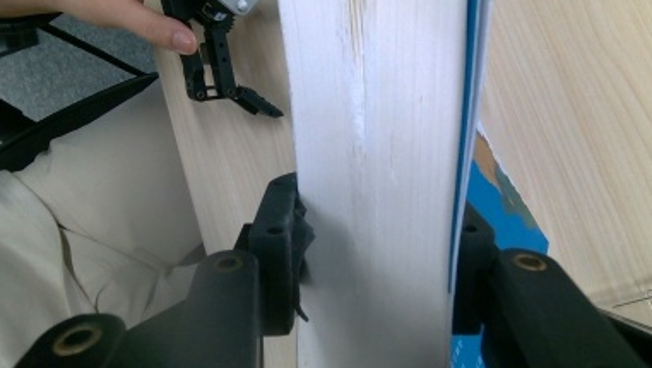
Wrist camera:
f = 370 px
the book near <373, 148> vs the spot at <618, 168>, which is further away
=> spot at <618, 168>
